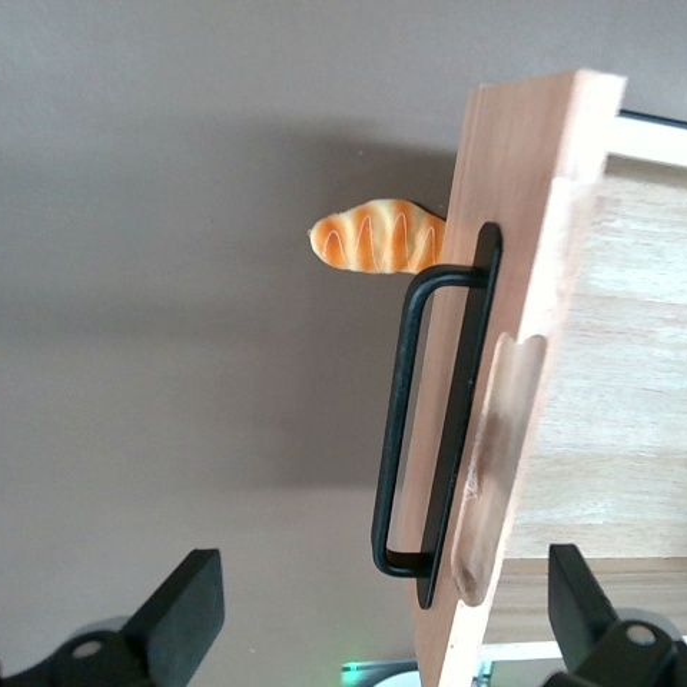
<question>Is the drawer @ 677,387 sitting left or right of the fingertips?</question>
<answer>Right</answer>
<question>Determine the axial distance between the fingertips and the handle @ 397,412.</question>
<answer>9.7 cm</answer>
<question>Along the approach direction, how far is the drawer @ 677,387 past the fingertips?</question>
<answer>18.5 cm</answer>
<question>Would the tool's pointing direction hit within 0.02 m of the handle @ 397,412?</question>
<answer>Yes</answer>
